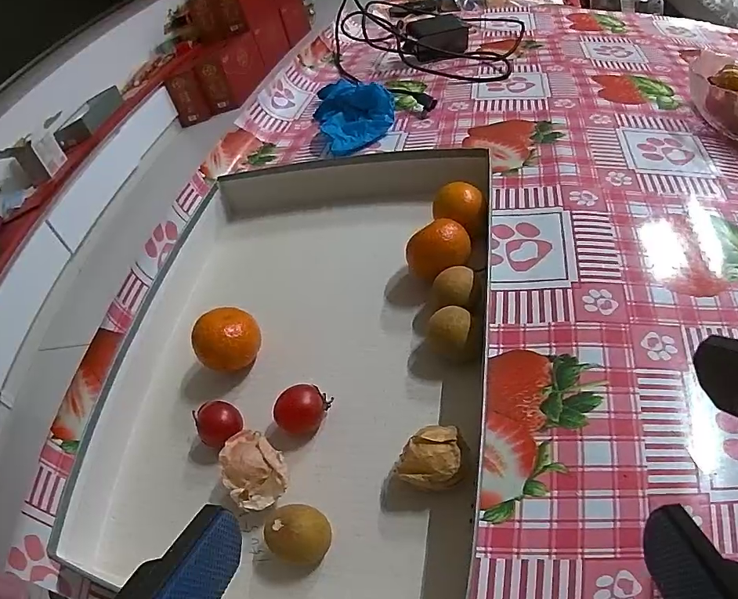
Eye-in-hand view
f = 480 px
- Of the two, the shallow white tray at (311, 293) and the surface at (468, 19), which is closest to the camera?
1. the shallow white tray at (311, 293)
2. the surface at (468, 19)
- 1
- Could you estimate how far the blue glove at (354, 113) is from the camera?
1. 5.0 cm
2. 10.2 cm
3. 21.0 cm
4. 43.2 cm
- 4
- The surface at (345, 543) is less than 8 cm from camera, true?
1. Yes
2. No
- 2
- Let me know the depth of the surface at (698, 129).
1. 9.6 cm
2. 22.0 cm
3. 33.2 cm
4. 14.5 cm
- 3
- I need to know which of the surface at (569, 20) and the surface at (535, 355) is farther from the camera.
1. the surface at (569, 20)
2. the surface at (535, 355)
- 1
